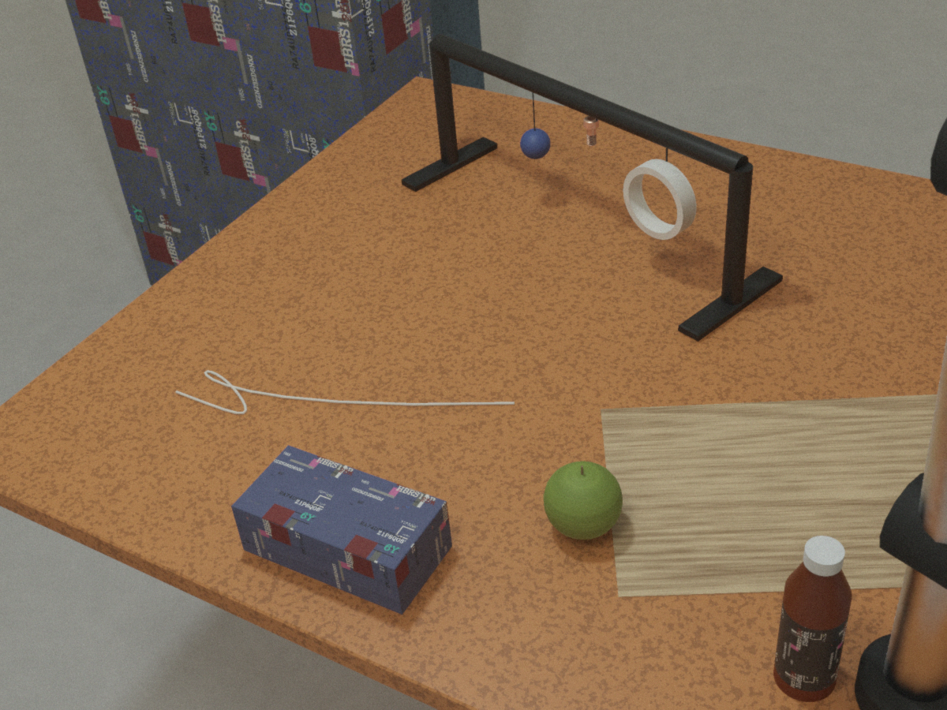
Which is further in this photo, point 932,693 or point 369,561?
point 369,561

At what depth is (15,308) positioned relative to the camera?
303.6 cm

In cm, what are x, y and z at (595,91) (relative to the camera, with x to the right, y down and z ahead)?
(37.4, -80.7, 370.6)

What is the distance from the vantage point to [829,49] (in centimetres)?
381.1

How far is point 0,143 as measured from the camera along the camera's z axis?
3733 mm

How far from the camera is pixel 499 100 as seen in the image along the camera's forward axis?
190.0 centimetres

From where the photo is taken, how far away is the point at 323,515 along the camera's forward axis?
1139 mm

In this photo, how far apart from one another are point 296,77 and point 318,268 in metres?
0.921

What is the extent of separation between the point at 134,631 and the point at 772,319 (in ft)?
4.464

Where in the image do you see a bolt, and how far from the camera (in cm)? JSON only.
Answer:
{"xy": [591, 129], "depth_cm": 147.3}

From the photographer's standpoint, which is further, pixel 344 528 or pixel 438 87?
pixel 438 87

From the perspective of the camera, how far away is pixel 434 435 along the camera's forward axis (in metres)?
1.309

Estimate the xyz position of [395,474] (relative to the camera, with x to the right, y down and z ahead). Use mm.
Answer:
(-81, 125, 1266)

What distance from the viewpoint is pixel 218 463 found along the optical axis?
1.299m

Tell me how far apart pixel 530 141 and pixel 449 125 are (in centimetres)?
17.9

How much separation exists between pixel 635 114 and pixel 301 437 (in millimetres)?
535

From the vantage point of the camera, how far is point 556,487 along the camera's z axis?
114.5 centimetres
